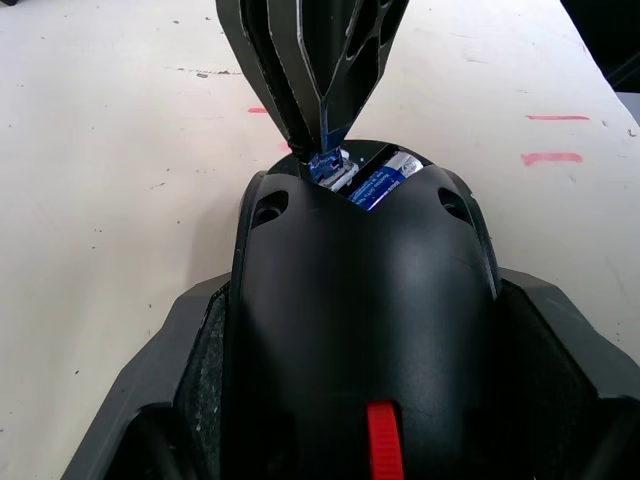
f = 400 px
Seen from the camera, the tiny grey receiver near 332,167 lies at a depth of 9.6 centimetres.
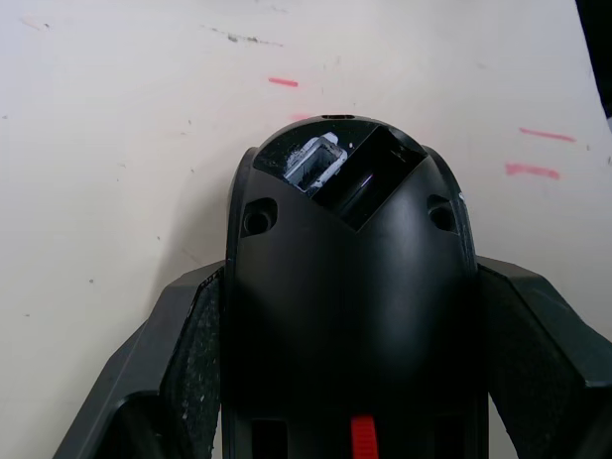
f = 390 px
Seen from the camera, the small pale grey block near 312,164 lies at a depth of 9.5 centimetres.
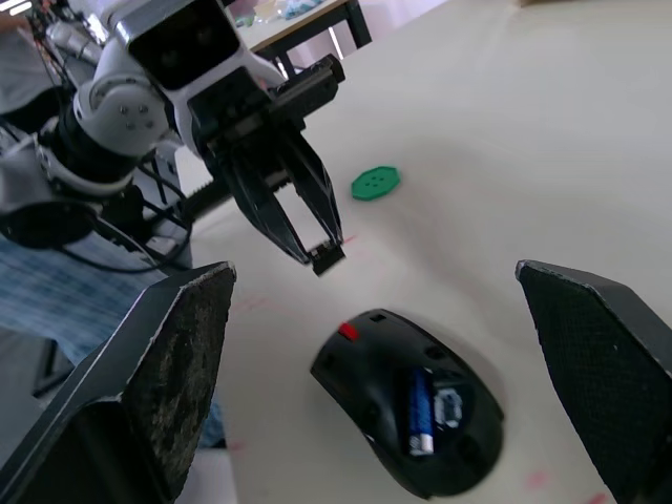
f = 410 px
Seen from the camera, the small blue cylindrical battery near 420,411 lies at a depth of 17.7 centimetres.
